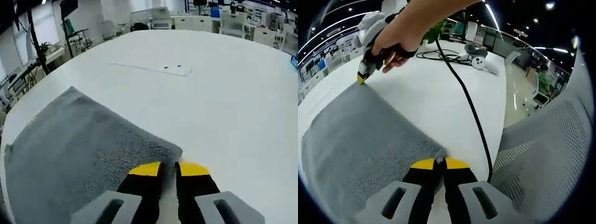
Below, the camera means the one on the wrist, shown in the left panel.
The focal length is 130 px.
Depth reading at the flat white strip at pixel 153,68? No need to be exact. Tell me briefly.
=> Around 32 cm.
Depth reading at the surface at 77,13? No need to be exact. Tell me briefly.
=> Around 287 cm.
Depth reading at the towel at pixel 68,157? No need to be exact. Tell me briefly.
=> Around 15 cm.
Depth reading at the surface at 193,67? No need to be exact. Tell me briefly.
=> Around 30 cm.
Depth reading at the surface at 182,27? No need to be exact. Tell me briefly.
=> Around 209 cm.
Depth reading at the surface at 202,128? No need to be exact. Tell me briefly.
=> Around 16 cm.
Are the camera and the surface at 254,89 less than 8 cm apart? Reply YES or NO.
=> NO
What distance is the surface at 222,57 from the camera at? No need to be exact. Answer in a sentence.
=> I'd estimate 32 cm.
